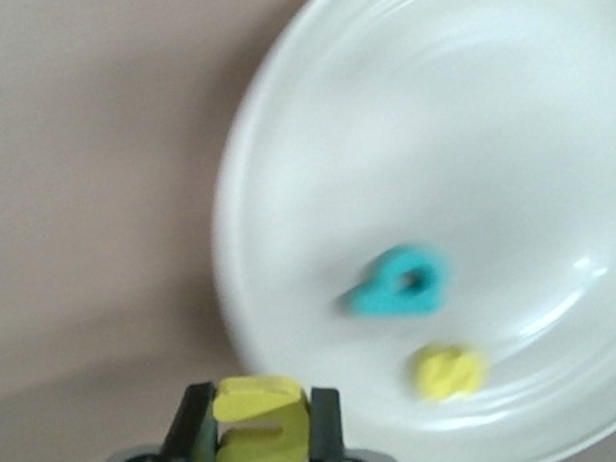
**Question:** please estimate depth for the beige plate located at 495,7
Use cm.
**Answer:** 19.7cm

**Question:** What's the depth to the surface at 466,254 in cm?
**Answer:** 22.5cm

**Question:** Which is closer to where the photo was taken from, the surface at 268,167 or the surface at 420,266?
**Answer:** the surface at 268,167

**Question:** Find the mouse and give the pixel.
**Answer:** no mouse in view

